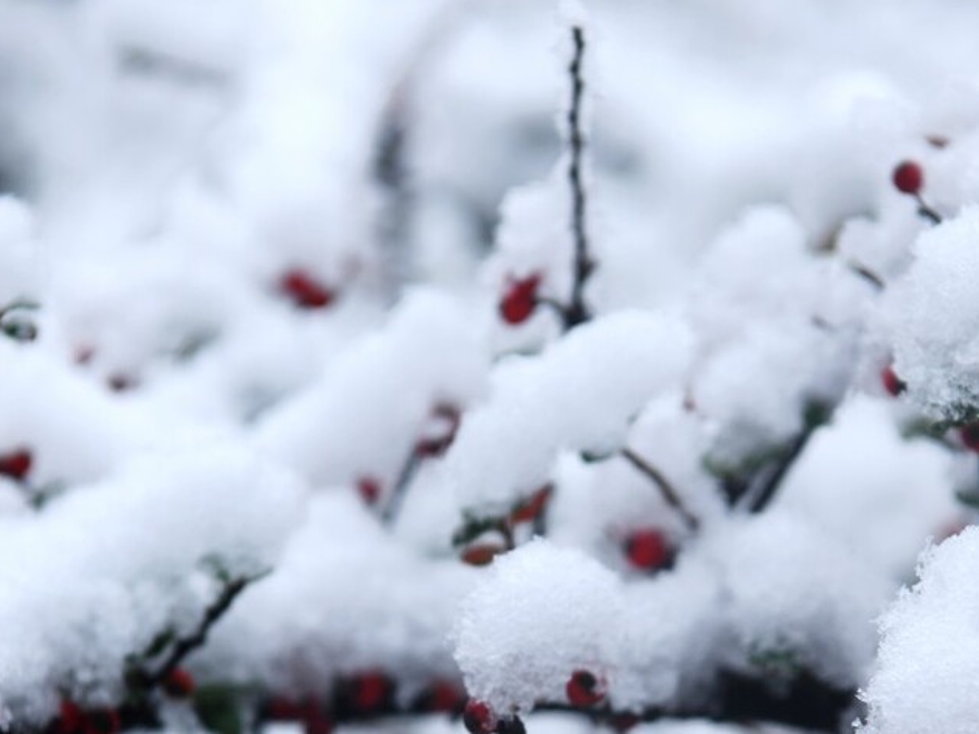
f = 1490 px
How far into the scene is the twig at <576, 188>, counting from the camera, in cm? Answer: roughly 28.3 cm
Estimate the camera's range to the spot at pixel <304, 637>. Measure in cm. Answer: roughly 28.4 cm
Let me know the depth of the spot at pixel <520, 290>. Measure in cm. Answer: roughly 30.6 cm
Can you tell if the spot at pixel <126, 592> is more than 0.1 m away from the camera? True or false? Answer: true
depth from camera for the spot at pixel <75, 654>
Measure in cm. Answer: roughly 25.5 cm
